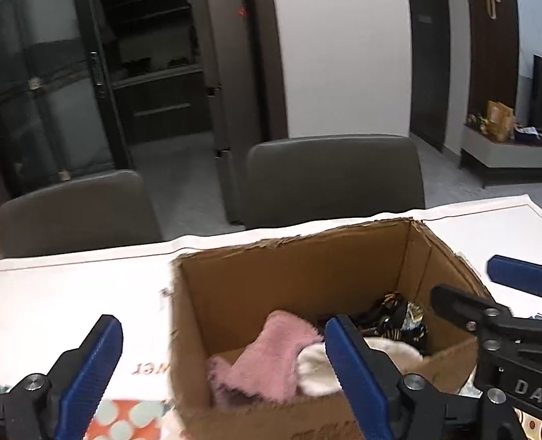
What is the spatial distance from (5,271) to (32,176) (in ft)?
3.775

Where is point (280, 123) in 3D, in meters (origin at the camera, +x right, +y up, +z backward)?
(0.045, 0.401, -1.269)

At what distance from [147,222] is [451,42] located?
9.260 feet

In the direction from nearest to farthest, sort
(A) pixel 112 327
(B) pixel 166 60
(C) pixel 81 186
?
1. (A) pixel 112 327
2. (C) pixel 81 186
3. (B) pixel 166 60

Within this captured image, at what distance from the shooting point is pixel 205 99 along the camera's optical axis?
116.28 inches

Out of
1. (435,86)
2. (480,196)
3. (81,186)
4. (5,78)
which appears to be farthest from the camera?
(435,86)

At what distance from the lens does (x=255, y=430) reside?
6.24 inches

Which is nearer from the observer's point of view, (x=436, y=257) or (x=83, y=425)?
(x=83, y=425)

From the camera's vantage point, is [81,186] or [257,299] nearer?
[257,299]

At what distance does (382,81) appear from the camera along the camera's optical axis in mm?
1217

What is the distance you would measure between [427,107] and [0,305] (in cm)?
345.8

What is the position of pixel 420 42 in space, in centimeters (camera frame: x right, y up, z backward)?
(159.4, 179.8, -259.6)

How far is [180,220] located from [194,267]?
5.696 feet

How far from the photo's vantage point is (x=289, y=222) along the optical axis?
0.598 meters

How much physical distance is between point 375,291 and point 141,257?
14.51 inches

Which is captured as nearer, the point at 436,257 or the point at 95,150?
the point at 436,257

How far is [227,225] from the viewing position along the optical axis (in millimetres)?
1844

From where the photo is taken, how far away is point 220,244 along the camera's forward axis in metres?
0.509

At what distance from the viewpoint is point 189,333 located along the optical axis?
0.235 metres

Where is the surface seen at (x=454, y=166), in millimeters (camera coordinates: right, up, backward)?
(1619, 475, -2407)

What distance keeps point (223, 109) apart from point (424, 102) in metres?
2.415

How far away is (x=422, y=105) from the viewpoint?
289.2 cm

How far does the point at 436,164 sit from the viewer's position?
2.454 metres
